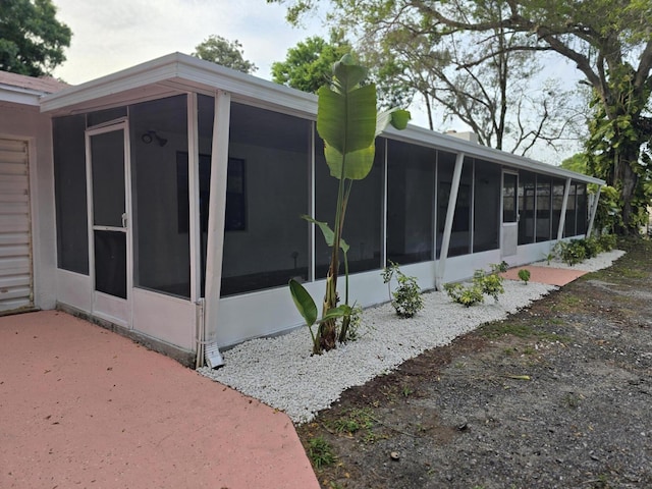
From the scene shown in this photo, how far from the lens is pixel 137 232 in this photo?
4000mm

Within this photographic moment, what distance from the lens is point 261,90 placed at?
337 centimetres

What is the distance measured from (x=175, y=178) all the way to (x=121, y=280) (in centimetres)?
128

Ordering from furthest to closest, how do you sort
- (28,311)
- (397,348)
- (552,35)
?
(552,35)
(28,311)
(397,348)

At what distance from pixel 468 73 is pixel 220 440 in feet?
76.1

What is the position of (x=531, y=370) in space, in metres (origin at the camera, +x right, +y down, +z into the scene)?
(1.79, 1.10, 3.67)

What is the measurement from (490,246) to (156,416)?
7.33 m

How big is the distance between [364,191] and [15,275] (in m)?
4.20

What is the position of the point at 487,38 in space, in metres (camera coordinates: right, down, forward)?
(6.09, -7.78, 15.84)

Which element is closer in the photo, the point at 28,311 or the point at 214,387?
the point at 214,387

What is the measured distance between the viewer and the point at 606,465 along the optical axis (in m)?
2.31

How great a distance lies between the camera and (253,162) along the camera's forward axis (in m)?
4.04

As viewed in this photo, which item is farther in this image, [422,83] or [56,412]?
[422,83]

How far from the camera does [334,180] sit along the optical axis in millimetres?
4840

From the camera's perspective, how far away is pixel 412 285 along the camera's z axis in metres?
5.23

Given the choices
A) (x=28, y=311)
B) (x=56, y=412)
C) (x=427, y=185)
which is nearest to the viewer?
(x=56, y=412)

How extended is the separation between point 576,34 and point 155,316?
15.9 metres

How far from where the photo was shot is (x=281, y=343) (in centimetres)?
400

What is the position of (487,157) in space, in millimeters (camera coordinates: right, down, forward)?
(2846, -1535, 7406)

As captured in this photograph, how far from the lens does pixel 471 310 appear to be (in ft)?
18.4

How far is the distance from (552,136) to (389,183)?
73.4 feet

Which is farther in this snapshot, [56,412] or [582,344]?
[582,344]

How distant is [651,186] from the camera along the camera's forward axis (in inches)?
615
